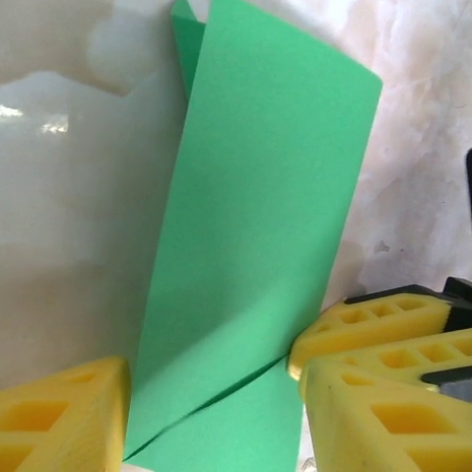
Prompt: gap between jaw tips and the green paper at column 280, row 112 in inches? Leave out the unit.
Response: 2.6

